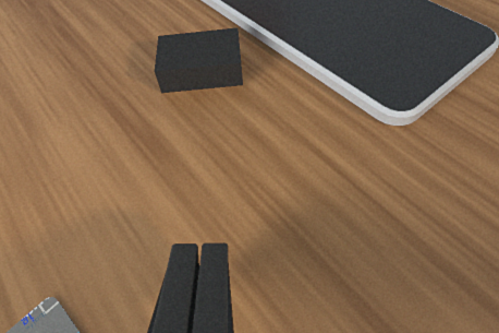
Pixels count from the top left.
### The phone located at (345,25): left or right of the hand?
right

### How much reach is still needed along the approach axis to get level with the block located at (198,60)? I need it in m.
0.08

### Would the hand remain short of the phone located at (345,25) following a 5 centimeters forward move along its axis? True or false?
true

